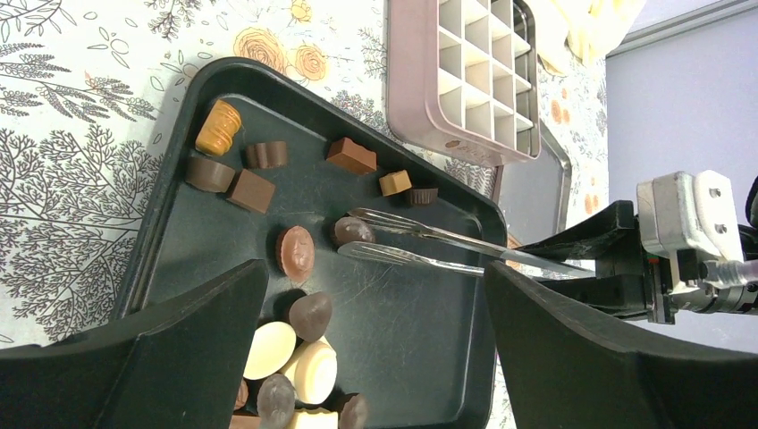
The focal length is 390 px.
Depth reading at the small brown square chocolate at (251, 194)?
A: 33cm
B: 23cm
Answer: B
Would the small brown square chocolate at (251, 194) go between two walls 5cm apart?
A: Yes
B: No
Answer: A
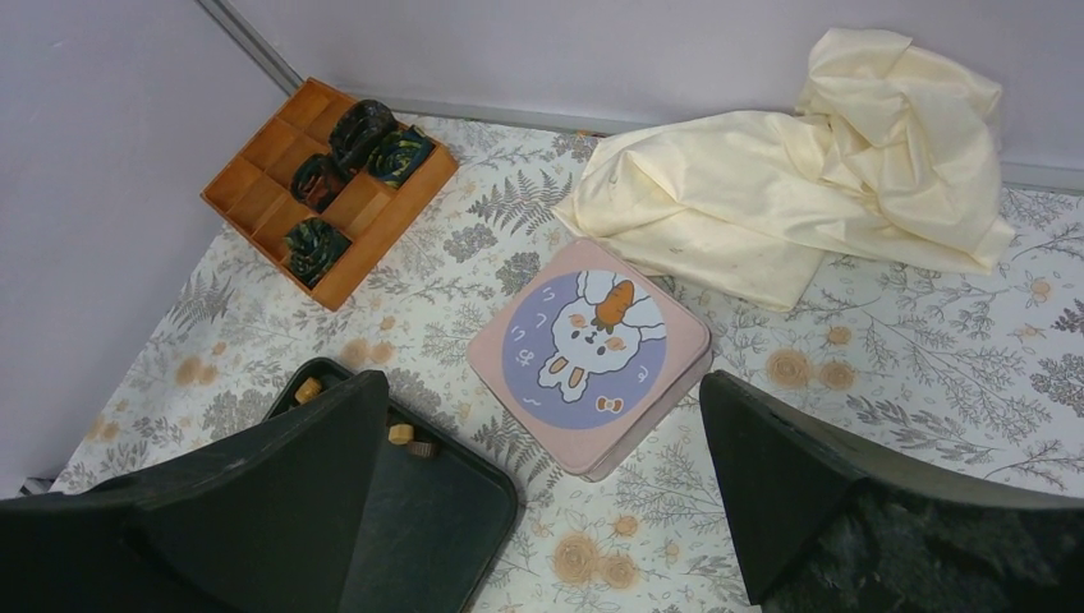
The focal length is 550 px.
Depth reading at the pink box?
A: 15cm
B: 100cm
C: 28cm
D: 53cm
Answer: D
Would the pink box go between two walls 8.8cm apart?
A: No
B: Yes
Answer: A
